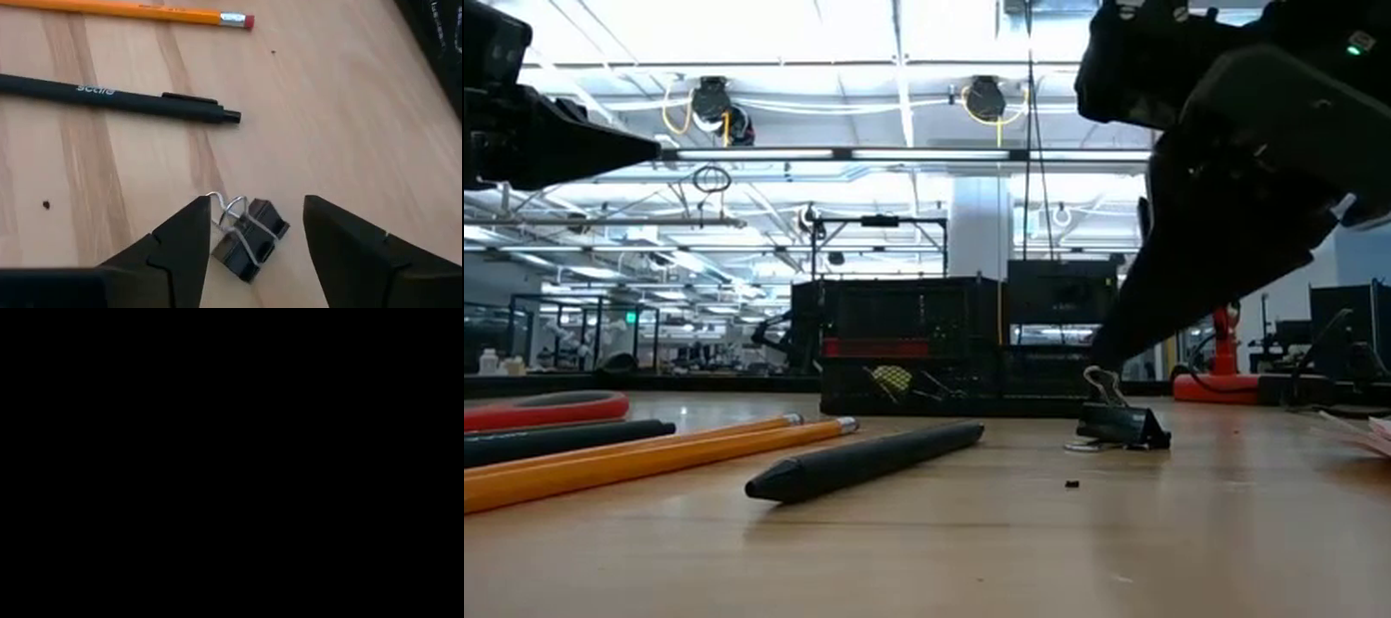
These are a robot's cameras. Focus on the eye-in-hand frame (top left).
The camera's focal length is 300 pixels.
Q: What side-to-side motion aligns the claw with the black pen @ (92, 95), in inches?
A: Measured sideways from the fingers, the position of the black pen @ (92, 95) is 3.1 inches left.
Q: how far left or right do the fingers have to go to be in line with the pencil @ (97, 5)
[inches]
A: Measured left/right from the fingertips, the pencil @ (97, 5) sits 3.4 inches left.
Q: In its own camera frame, must the tool tip rise or drop to point straight at the small black binder clip @ (247, 237)?
A: In this camera frame, the fingers aim at the small black binder clip @ (247, 237) once they move down.
Q: The black pen @ (92, 95): how far in front of the fingers, along the direction the hand points, in inches?
A: The forward offset of the black pen @ (92, 95) from the gripper's fingertips along the approach axis is 2.1 inches.
